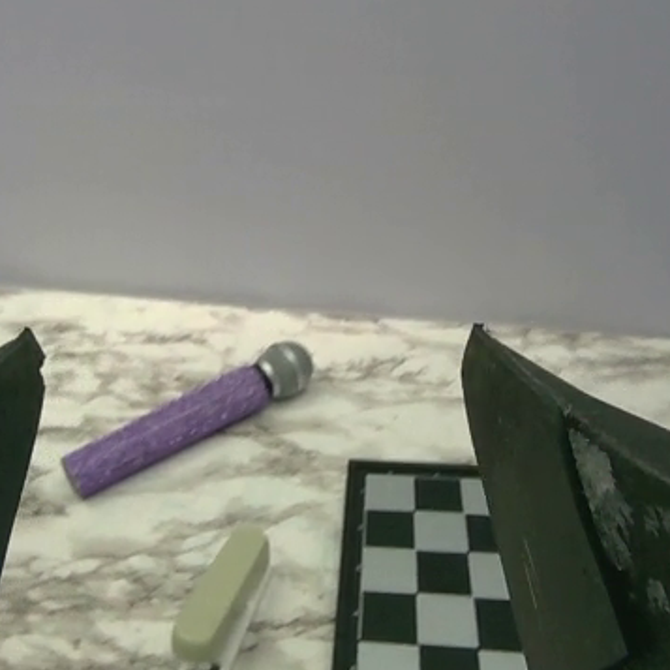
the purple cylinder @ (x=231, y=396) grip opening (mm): 40
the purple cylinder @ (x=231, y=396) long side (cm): 18.4
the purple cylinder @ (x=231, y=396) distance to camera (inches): 25.6
